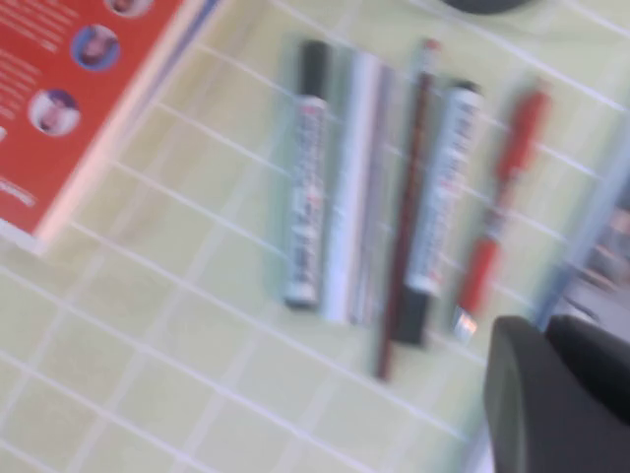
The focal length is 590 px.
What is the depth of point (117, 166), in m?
0.329
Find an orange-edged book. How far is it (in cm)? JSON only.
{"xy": [84, 63], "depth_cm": 30.7}
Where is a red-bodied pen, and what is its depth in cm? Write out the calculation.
Location: (530, 110)
Opposite edges: (459, 337), (541, 81)
Size in the image = √((541 − 459)² + (337 − 81)²) = 269 px
Physical size ≈ 14.7 cm
Depth = focal length × physical size ÷ size in the image = 590 × 14.7 ÷ 269 = 32.2 cm
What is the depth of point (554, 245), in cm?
32.2
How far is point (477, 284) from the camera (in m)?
0.313
